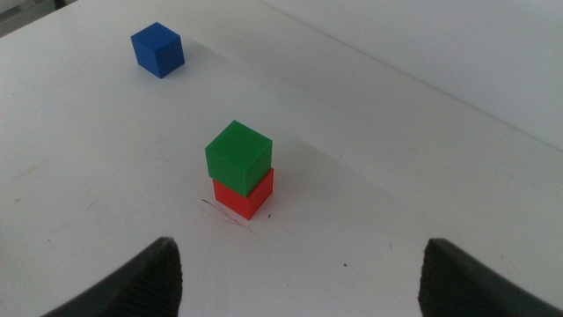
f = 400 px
the red cube ahead of fingertips along the gripper's axis	29.6 centimeters
the red cube L/R of the jaws	Left
